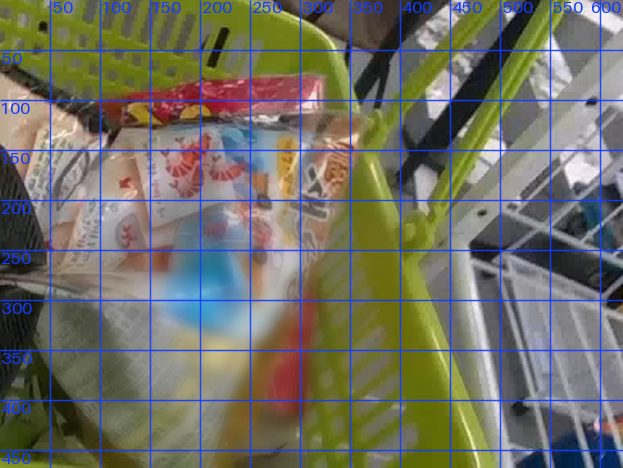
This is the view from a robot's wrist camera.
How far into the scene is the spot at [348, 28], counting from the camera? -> Roughly 173.3 cm from the viewpoint.
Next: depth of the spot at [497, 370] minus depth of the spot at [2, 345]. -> Roughly 170.6 cm farther from the camera.
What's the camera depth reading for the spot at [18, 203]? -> 15.6 cm from the camera.
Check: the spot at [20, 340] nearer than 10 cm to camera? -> no
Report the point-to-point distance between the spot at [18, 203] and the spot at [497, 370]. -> I get 184.7 cm.
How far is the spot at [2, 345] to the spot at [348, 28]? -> I get 169.2 cm.
